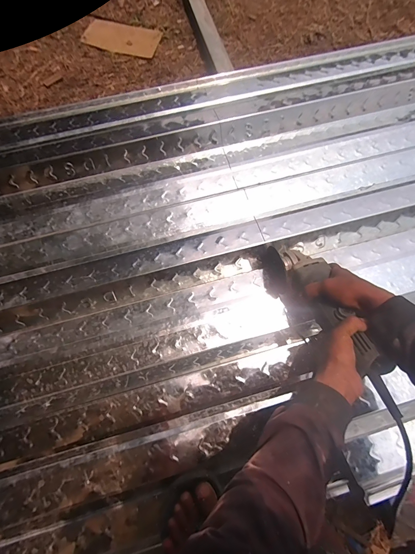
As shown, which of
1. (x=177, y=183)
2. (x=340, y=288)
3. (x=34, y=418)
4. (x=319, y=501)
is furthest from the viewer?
(x=177, y=183)

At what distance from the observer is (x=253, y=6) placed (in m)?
1.01

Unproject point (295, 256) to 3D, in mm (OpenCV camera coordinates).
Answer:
(165, -38, 544)

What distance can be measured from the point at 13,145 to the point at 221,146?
0.50m

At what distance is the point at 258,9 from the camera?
999mm

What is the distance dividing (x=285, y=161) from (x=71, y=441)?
0.72m

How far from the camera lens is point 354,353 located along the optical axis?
399 millimetres

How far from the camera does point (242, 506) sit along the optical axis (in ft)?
0.87

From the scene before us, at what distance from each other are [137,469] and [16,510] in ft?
0.61

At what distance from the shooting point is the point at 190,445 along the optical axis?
1.531ft

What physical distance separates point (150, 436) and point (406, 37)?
131.2 cm

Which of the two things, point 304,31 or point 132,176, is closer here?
point 132,176

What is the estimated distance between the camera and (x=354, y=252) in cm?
61.6

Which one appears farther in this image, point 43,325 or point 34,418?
point 43,325

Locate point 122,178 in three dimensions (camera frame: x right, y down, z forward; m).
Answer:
(-0.204, -0.235, 0.690)

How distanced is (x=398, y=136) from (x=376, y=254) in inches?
13.75

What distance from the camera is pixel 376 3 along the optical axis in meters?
0.98

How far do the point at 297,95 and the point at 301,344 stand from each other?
62.1 centimetres

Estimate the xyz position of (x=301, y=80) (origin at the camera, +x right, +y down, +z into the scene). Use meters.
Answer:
(0.246, -0.515, 0.758)

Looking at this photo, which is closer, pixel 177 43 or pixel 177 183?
pixel 177 183

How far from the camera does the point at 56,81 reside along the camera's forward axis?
0.91 meters

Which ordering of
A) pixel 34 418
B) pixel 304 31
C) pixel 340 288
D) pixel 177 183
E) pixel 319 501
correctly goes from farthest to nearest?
pixel 304 31 > pixel 177 183 > pixel 34 418 > pixel 340 288 > pixel 319 501

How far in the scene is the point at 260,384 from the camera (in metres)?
0.49
